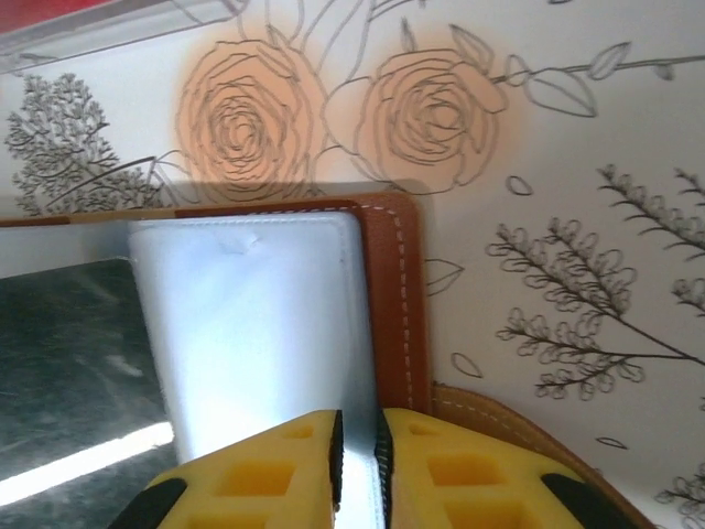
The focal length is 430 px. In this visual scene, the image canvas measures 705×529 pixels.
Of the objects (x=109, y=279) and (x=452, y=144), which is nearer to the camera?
(x=452, y=144)

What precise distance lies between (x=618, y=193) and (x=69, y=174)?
137mm

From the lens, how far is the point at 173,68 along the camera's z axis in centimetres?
10.0

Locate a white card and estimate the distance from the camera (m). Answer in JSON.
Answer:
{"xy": [242, 331], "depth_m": 0.097}

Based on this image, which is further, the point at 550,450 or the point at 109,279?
the point at 109,279

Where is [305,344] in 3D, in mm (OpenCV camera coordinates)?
(-11, 17, 92)

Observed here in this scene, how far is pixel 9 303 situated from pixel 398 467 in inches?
4.71

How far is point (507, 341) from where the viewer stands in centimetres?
8.3

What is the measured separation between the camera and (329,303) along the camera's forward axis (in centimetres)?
8.8

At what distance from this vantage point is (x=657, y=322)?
72 mm

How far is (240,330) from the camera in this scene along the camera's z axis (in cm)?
9.7

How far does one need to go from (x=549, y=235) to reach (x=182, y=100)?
0.086 m

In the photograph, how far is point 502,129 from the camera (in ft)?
0.245

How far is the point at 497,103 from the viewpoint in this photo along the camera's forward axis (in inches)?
2.92

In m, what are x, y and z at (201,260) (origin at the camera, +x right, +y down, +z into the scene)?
(-0.035, -0.001, 0.097)

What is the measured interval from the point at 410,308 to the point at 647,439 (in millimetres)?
49

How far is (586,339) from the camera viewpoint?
77mm
